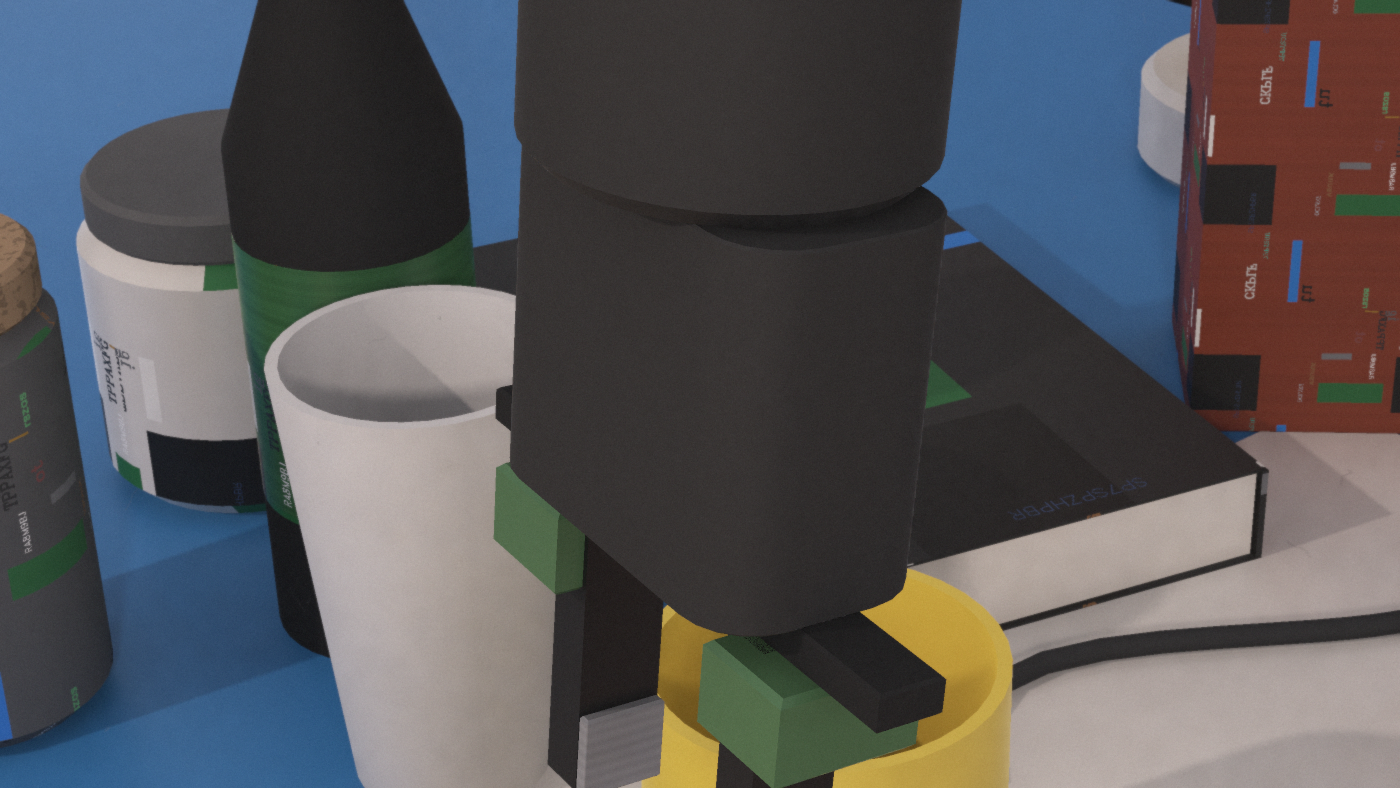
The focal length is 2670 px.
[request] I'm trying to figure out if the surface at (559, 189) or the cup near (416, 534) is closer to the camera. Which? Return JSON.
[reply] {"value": "surface at (559, 189)"}
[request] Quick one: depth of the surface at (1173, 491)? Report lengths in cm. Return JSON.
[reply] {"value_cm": 71.2}
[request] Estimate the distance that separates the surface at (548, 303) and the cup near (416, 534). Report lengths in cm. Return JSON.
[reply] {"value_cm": 24.0}
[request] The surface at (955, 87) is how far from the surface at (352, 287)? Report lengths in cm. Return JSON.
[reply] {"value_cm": 43.7}
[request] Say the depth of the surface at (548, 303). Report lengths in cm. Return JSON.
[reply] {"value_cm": 36.6}
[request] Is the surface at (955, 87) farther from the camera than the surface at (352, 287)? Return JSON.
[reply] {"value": true}
